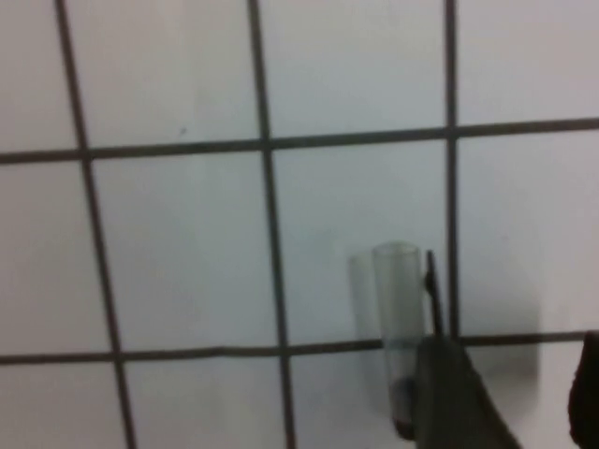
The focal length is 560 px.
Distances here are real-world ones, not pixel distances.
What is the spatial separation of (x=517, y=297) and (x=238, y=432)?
0.107 meters

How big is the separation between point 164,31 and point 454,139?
9.6cm

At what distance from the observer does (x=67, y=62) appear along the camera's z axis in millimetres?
179

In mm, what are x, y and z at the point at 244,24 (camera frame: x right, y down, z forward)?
(-16, -64, 175)

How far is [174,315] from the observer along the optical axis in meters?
0.196

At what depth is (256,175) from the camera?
0.183m

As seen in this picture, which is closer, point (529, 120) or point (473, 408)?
point (473, 408)

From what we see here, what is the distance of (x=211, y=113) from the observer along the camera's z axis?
181 mm

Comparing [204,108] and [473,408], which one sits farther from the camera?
[204,108]

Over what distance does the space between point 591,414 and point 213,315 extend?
0.122 meters

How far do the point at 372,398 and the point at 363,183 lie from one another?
0.075m

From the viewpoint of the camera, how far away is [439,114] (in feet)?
0.580

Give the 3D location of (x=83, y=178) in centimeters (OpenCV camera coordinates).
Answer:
(-7.0, -1.8, 18.7)

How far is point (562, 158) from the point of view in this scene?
17.7 cm

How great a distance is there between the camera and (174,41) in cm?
17.7

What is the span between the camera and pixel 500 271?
0.186m

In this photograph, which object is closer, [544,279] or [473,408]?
[473,408]

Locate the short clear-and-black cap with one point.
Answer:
(398,327)
